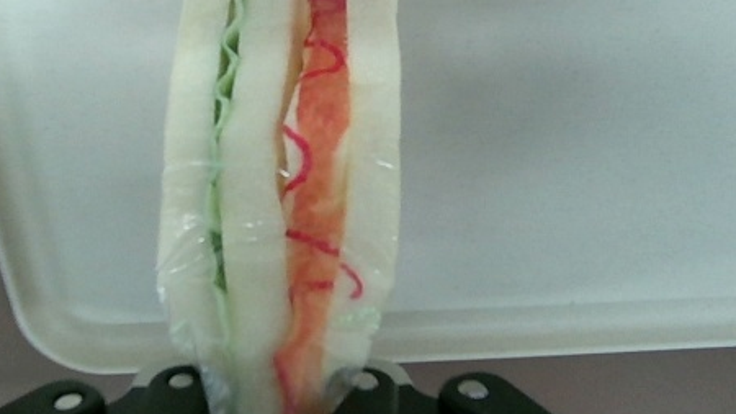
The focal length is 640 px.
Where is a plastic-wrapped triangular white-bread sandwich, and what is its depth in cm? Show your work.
Position in the image: (282, 133)
Opposite edges: (162, 214), (397, 219)
Size in pixels = sqrt((397 - 162)^2 + (219 - 214)^2) = 235 px
Real size: about 4.5 cm
Distance = focal length * real size / size in pixels = 640 * 4.5 / 235 = 12.3 cm
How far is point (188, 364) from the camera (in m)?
0.12
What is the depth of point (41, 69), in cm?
23.5
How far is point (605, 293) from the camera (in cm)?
28.1
